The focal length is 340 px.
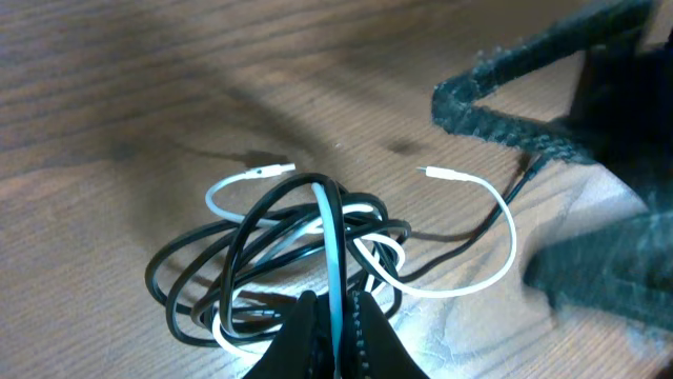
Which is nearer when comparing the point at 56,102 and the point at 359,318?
the point at 359,318

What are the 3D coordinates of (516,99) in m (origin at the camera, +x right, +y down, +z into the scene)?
(0.150, -0.076, 0.286)

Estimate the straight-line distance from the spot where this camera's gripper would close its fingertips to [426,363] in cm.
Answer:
19.5

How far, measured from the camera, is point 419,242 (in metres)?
0.26

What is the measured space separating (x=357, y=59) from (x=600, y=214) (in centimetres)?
25.8

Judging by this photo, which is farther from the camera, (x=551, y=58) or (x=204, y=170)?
(x=204, y=170)

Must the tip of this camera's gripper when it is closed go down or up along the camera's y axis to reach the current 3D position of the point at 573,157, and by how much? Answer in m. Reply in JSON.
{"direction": "up", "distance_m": 0.048}

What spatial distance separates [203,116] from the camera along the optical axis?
21.9 centimetres

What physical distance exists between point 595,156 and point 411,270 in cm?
14.6

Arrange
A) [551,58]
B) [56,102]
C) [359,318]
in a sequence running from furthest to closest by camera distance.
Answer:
[56,102] > [551,58] > [359,318]

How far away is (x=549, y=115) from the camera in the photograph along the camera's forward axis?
294 mm

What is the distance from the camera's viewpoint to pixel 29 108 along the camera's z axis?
0.19 m

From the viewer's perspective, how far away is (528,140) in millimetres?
140

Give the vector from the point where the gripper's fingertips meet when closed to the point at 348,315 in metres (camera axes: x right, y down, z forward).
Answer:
(0.003, -0.003, -0.013)

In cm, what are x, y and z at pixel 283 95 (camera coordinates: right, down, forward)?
(-3.8, -6.5, 23.3)

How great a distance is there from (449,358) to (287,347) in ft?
0.78

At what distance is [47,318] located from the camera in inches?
7.53

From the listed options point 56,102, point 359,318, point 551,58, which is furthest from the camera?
point 56,102

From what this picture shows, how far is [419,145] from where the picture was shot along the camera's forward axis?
0.850 feet

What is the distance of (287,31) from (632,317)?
0.23m

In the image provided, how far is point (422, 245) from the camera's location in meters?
0.26

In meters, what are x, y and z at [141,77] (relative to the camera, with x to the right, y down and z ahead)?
(-0.122, -0.070, 0.210)

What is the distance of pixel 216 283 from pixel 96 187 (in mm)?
106

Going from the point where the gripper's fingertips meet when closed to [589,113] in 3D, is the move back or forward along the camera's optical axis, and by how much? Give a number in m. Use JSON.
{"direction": "forward", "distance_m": 0.039}

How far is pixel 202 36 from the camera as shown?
221 mm

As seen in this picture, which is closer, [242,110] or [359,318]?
[359,318]

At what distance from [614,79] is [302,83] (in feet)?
0.57
